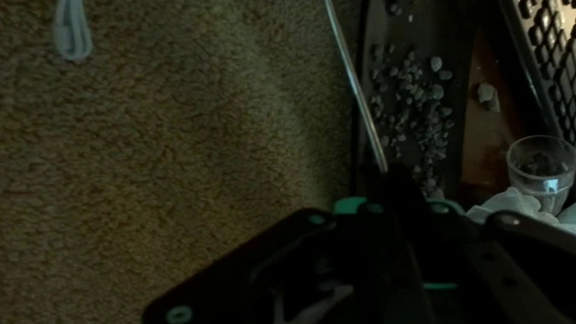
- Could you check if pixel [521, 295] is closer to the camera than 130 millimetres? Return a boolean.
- True
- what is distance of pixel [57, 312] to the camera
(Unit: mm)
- 158 millimetres
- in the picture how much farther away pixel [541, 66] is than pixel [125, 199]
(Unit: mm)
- 162 millimetres
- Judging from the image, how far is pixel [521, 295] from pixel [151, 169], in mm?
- 134 millimetres
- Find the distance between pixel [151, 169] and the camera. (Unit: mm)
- 168 millimetres
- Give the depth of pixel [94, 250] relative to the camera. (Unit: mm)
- 161 millimetres
